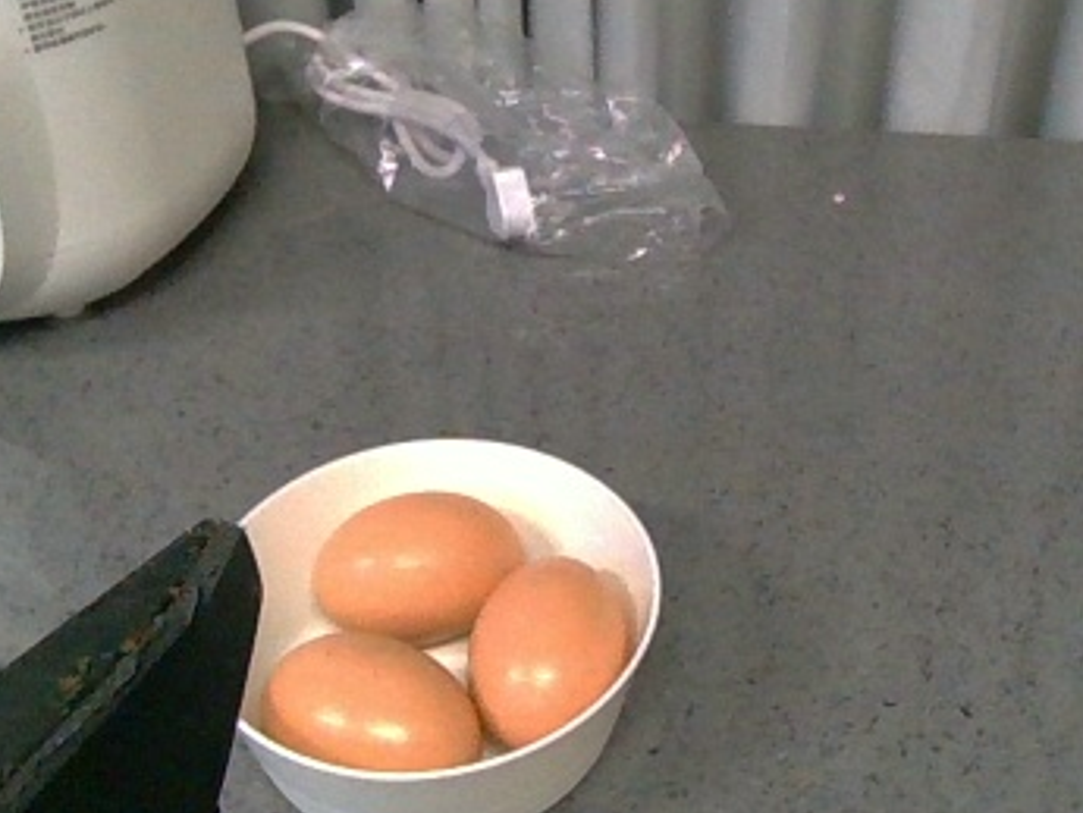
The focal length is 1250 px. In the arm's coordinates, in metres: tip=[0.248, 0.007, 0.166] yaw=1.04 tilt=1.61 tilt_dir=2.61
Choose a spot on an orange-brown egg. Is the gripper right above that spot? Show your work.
Orange-brown egg: pixel (550, 641)
Going straight down, the gripper lands: below the picture
Offset right in the picture ≈ -0.033 m
Offset up in the picture ≈ 0.155 m
Picture right, in the arm's axes = (cos(yaw), sin(yaw)) = (cos(1.04), sin(1.04)) = (0.506, 0.862)
Picture up, in the arm's axes = (-sin(yaw), cos(yaw)) = (-0.862, 0.506)
Move = offset right · picture right + offset up · picture up = -0.033 · (0.506, 0.862) + 0.155 · (-0.862, 0.506) = (-0.150, 0.050) m
Target = tip + move = (0.248, 0.007) + (-0.150, 0.050) = (0.098, 0.057) m
Distance to move = √((-0.150)² + 0.050²) = 0.158 m
Lined up (within 0.02 m)? 0.158 ≥ 0.02, so no
